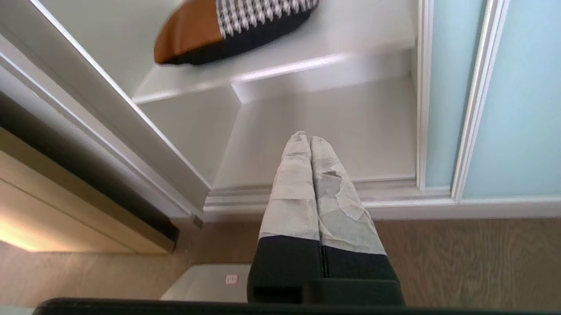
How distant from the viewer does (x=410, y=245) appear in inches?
32.28

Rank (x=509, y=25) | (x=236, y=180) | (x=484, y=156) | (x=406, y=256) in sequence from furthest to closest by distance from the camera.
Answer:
1. (x=236, y=180)
2. (x=406, y=256)
3. (x=484, y=156)
4. (x=509, y=25)

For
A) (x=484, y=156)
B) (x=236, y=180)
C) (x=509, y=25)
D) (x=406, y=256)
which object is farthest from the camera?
(x=236, y=180)

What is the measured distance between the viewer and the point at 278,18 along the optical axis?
60.3cm

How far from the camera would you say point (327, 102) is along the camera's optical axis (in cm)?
111.9

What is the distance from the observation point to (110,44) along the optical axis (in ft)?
2.321

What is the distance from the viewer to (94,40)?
2.195ft

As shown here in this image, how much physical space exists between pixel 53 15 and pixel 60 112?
20.6 cm

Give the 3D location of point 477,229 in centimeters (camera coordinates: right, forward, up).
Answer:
(54.0, 78.4, -19.7)

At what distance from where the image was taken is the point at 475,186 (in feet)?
2.314

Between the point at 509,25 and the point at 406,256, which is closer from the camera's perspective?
the point at 509,25

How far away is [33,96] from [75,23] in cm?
18.8

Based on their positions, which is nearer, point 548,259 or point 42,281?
point 548,259

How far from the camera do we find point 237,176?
1.069m

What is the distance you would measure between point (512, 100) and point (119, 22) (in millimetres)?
904

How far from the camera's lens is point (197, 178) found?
102.2 cm

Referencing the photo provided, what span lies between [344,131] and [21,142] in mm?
895

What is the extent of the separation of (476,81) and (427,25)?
137 millimetres

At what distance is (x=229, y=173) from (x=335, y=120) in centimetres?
44.6

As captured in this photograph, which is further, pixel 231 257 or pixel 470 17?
pixel 231 257

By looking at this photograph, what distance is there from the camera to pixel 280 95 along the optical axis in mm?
1231

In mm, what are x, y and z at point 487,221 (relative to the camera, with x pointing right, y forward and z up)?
(571, 785, -176)

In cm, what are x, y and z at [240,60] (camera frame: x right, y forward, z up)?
(-10.1, 67.3, 23.4)
